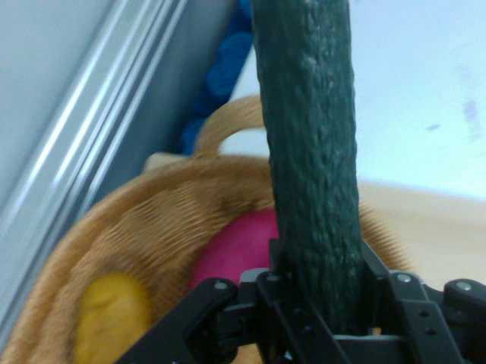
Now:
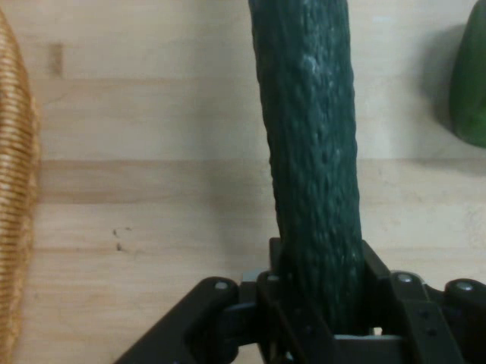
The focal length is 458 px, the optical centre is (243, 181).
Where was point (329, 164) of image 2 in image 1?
moved
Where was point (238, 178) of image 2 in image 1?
out of view
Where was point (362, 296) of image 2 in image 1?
moved
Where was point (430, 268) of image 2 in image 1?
out of view
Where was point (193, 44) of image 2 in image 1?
out of view
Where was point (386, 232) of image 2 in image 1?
out of view
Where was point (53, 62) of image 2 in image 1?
hidden
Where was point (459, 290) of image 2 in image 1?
on the gripper
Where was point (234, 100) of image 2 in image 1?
out of view
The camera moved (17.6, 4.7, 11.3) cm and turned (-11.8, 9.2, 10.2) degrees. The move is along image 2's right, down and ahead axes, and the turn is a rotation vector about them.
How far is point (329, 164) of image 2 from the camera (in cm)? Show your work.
In image 1: it moved, so can't triangulate
Depth ≈ 13.7 cm
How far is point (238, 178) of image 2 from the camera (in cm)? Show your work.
In image 1: out of view, so can't triangulate
Depth ≈ 23.7 cm
